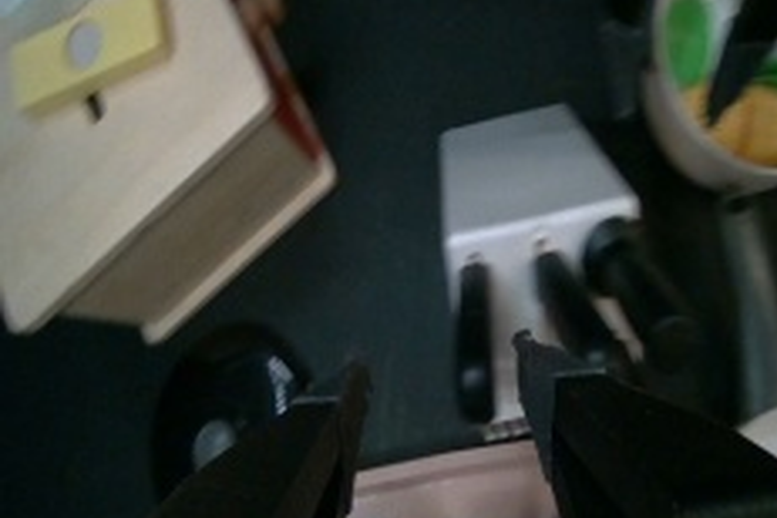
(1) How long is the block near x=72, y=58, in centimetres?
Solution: Around 6.8 cm.
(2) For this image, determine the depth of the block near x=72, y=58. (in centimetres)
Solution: Around 21.7 cm.
